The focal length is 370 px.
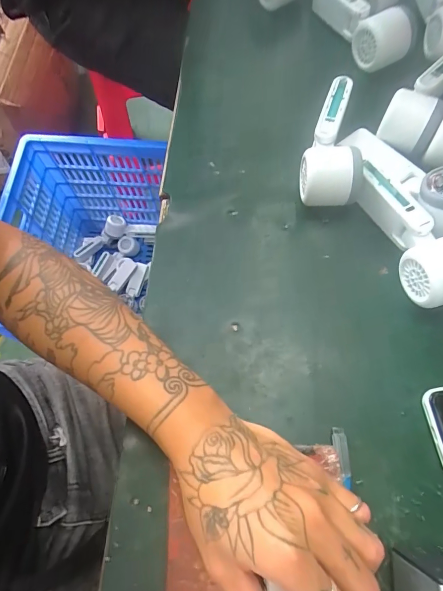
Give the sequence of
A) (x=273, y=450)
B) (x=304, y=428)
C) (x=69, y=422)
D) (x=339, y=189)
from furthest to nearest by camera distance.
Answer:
(x=69, y=422), (x=339, y=189), (x=304, y=428), (x=273, y=450)

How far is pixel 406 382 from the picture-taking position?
0.346m

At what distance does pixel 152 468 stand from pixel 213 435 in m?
0.103

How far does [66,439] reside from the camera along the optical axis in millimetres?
449

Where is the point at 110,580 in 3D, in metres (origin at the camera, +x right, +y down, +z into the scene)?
(-0.087, 0.224, 0.292)

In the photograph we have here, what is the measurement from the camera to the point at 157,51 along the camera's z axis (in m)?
0.647

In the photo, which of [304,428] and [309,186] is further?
[309,186]

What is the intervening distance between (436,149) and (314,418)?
1.018 feet

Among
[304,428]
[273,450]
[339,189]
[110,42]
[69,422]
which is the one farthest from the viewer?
[110,42]

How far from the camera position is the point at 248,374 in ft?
1.141

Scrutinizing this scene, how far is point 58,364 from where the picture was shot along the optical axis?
29.6 centimetres

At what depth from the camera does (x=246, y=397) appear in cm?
34.0

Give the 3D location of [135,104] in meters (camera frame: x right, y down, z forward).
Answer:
(-0.319, -0.710, 1.376)

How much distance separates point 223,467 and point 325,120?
36.1 cm

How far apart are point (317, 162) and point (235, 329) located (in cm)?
19.2

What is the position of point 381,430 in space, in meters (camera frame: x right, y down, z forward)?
(0.142, 0.120, 0.329)

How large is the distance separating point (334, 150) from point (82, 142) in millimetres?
709

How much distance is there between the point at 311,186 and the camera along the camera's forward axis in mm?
392

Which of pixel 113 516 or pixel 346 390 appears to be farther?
pixel 346 390

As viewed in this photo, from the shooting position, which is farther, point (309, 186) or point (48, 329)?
point (309, 186)

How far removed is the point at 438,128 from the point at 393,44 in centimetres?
15.5

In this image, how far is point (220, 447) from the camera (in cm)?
24.5

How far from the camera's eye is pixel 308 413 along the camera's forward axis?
0.336m
